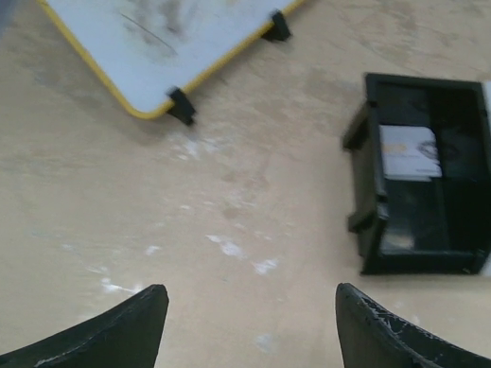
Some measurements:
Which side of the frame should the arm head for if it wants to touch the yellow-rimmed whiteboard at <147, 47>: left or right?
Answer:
Left.
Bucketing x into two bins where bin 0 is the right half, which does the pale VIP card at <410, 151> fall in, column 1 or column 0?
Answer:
Column 0.
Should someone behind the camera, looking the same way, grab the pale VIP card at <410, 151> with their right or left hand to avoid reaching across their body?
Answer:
Right.
